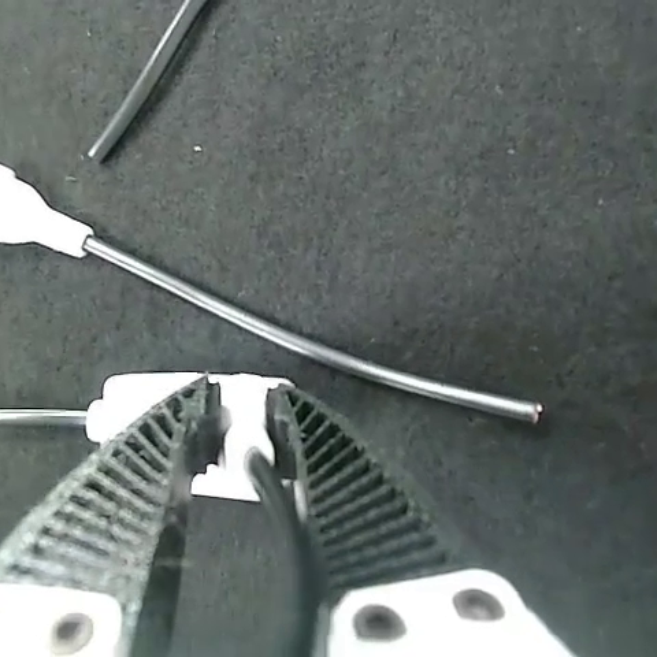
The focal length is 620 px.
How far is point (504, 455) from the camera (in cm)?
15.2
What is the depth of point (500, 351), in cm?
15.1
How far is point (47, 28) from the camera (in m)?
0.186
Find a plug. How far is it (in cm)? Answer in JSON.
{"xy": [4, 215], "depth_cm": 18.0}
